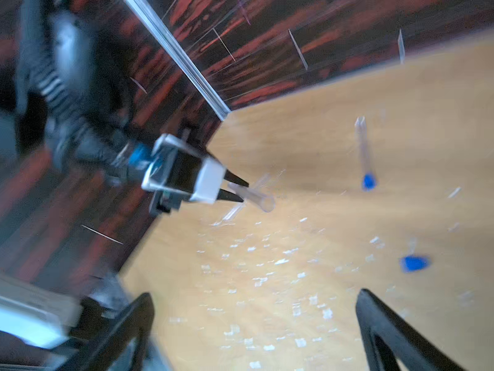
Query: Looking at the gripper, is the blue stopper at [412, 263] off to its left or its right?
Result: right
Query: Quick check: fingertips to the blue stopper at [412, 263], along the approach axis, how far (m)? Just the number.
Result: 0.119
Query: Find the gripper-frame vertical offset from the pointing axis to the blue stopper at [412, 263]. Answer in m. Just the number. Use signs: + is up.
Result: -0.100
